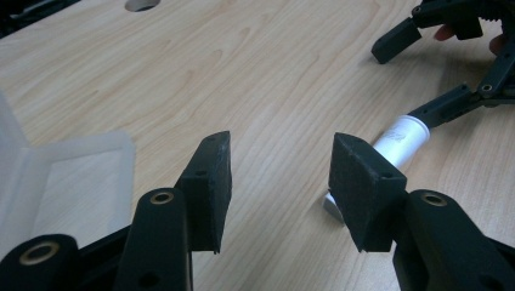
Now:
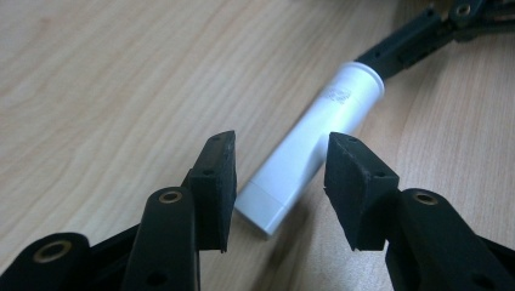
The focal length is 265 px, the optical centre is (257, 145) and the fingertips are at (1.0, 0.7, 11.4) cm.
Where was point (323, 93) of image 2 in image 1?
[385, 135]
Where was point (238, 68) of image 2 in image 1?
[322, 112]
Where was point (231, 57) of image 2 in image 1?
[317, 104]
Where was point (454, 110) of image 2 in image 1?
[486, 154]
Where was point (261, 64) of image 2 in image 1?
[338, 111]
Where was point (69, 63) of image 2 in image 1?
[208, 101]
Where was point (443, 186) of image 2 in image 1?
[473, 206]
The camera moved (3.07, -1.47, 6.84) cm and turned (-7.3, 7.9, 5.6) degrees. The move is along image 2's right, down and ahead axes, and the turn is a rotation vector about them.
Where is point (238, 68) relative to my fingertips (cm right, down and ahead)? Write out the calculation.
Same point in image 1: (322, 112)
Lens distortion: small
With the camera's turn undone = (322, 112) rotated by (7.3, -7.9, -5.6) degrees = (280, 74)
Disparity in x = 280 - 238 = 42 px
Pixels from centre = 280 - 257 = 23 px
Depth = (focal length × move right - pixels from centre × move ahead) / disparity = (265 × 3.07 - 23 × 6.84) / 42 = (813.55 - 157.32) / 42 = 656.23 / 42 = 15.6 cm
Right of the camera = (x - centre x) × depth / focal length = (238 - 257) × 15.6 / 265 = -1.1 cm
Down from the camera = (y - centre y) × depth / focal length = (68 - 145) × 15.6 / 265 = -4.5 cm
Offset = (right, down, depth) - fingertips = (-1.1, -4.5, 15.6) - (1.0, 0.7, 11.4) = (-2.1, -5.2, 4.2) cm
If I closed now, would that point be between the fingertips? no
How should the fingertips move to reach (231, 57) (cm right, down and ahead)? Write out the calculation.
Same point in image 1: (317, 104)
Lens distortion: small
With the camera's turn undone = (317, 104) rotated by (7.3, -7.9, -5.6) degrees = (275, 66)
Disparity in x = 275 - 231 = 44 px
Pixels from centre = 275 - 257 = 18 px
Depth = (focal length × move right - pixels from centre × move ahead) / disparity = (265 × 3.07 - 18 × 6.84) / 44 = (813.55 - 123.12) / 44 = 690.43 / 44 = 15.7 cm
Right of the camera = (x - centre x) × depth / focal length = (231 - 257) × 15.7 / 265 = -1.5 cm
Down from the camera = (y - centre y) × depth / focal length = (57 - 145) × 15.7 / 265 = -5.2 cm
Offset = (right, down, depth) - fingertips = (-1.5, -5.2, 15.7) - (1.0, 0.7, 11.4) = (-2.5, -5.9, 4.3) cm
If I closed now, would that point be between the fingertips? no
